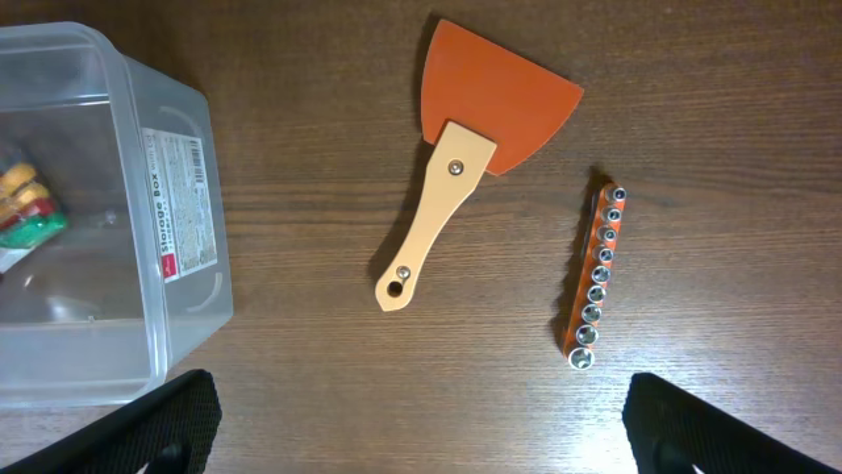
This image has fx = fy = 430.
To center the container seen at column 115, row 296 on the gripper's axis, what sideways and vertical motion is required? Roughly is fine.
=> Left by 0.23 m; down by 0.10 m
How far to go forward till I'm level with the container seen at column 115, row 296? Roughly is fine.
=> ~0.20 m
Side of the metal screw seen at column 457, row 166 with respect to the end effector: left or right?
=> Right
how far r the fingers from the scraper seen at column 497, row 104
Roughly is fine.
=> ~0.21 m
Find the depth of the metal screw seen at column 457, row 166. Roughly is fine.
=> ~0.27 m
